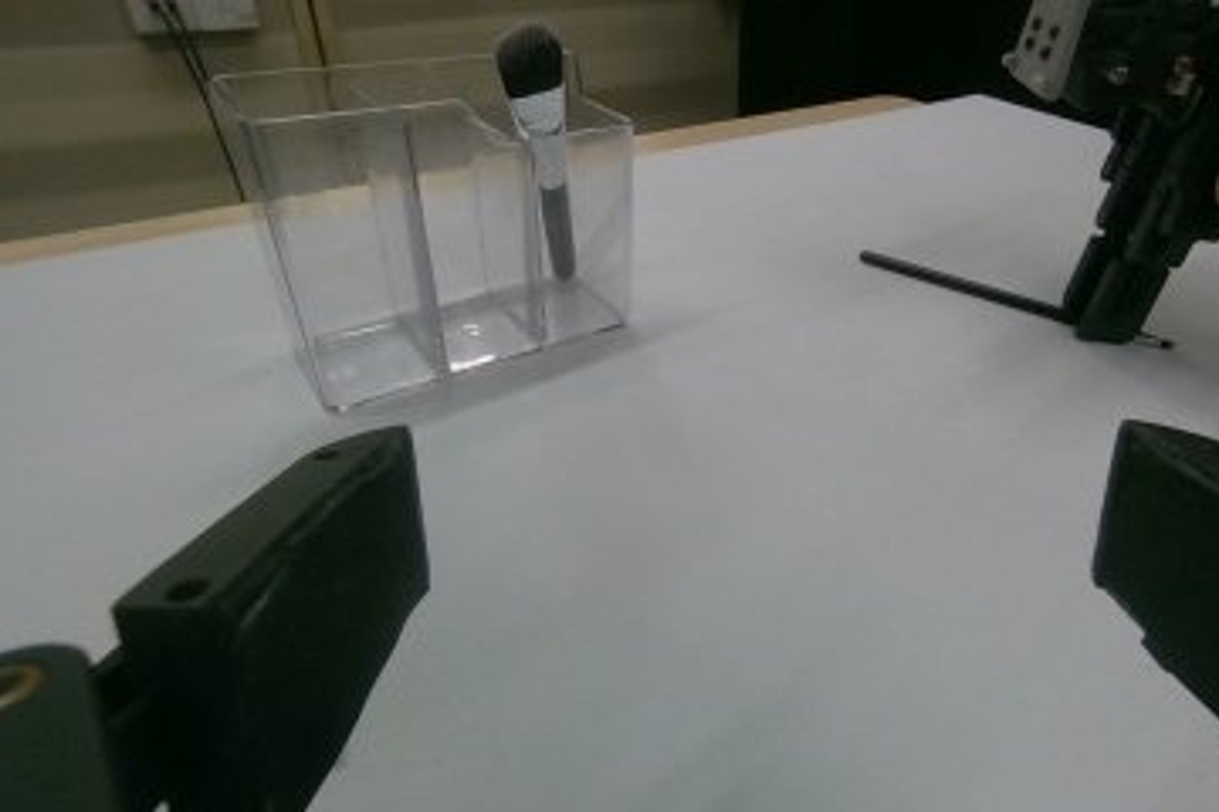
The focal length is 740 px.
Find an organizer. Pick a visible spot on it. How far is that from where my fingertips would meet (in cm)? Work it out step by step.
Where the fingertips would meet: at (750, 454), depth ≈ 11.4 cm
Organizer: at (380, 153), depth ≈ 22.2 cm
Ahead = object depth - fingertip depth = 22.2 - 11.4 = 10.8 cm
Right of the fingertips ≈ -10.3 cm
Down from the fingertips ≈ -8.4 cm
Distance = sqrt(ahead^2 + right^2 + down^2) = sqrt(10.8^2 + (-10.3)^2 + (-8.4)^2) = 17.1 cm
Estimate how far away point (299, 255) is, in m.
0.224
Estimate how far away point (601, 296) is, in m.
0.301
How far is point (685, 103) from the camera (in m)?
1.867
